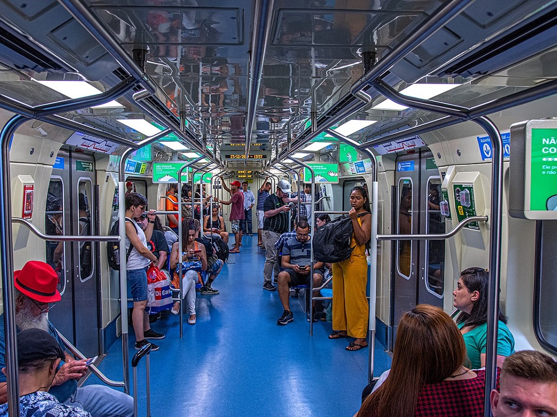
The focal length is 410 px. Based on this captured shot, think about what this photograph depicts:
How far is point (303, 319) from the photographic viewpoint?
6.62 m

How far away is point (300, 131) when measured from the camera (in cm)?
530

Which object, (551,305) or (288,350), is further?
(288,350)

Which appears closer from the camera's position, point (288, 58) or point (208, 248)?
point (288, 58)

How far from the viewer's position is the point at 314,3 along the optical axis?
1572mm

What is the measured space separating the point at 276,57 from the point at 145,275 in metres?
3.51

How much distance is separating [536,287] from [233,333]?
3.84 metres

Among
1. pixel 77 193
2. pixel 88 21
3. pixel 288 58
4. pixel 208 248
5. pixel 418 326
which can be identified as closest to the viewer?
pixel 88 21

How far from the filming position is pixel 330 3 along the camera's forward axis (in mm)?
1586

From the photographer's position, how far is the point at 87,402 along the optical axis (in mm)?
2799

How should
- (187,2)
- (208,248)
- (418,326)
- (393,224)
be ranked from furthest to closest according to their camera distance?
(208,248)
(393,224)
(418,326)
(187,2)

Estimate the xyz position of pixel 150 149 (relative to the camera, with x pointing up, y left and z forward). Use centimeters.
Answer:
(104, 224, 718)

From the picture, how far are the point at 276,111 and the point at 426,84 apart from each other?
1566mm

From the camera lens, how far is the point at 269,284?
8436mm

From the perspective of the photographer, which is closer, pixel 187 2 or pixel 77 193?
pixel 187 2

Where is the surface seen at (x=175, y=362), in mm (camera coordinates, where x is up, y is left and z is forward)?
(-1810, 1212, 4847)

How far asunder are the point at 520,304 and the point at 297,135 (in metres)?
3.30

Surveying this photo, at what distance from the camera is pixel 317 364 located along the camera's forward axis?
4.86 meters

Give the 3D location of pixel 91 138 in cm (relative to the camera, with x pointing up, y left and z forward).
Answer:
(79, 212, 463)

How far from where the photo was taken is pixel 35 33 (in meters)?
1.56

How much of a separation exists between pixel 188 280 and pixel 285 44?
490 centimetres

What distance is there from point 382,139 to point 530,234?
1779 millimetres

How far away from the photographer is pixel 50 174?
382cm
